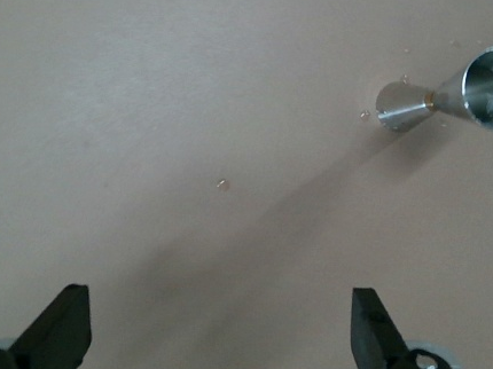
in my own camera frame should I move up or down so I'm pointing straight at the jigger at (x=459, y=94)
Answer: up
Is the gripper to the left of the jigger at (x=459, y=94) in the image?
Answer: yes
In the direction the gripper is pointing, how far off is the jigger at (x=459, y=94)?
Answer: about 10 cm
